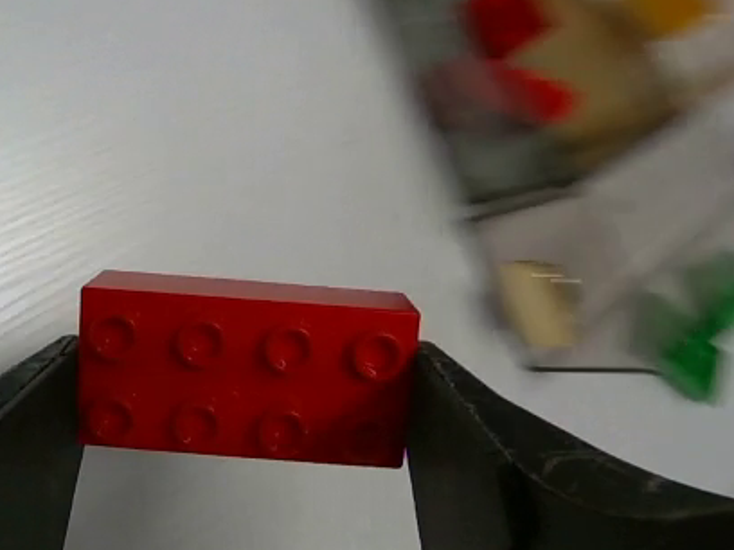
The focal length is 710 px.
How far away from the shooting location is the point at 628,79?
0.339 metres

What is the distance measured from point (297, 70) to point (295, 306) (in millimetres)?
166

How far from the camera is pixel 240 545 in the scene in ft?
0.791

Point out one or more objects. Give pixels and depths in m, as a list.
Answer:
- red lego [245, 365]: 0.129 m

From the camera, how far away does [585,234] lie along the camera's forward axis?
359 mm

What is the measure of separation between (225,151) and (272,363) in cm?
14.0

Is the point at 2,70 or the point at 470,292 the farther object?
the point at 470,292

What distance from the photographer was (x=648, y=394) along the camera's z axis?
0.377 metres

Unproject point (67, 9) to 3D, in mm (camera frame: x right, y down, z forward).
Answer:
(-98, -87, 221)

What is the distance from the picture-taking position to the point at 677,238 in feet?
1.318

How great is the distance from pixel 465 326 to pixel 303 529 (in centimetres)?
11.0

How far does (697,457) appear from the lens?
0.395m

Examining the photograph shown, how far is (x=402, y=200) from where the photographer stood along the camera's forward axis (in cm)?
29.5

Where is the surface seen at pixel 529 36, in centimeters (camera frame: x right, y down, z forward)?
(6.7, -10.0, 30.7)

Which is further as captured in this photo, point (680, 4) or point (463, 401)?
point (680, 4)

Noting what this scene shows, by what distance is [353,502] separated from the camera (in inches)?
10.62

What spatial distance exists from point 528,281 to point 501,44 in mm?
100

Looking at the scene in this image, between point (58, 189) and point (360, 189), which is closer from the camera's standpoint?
point (58, 189)
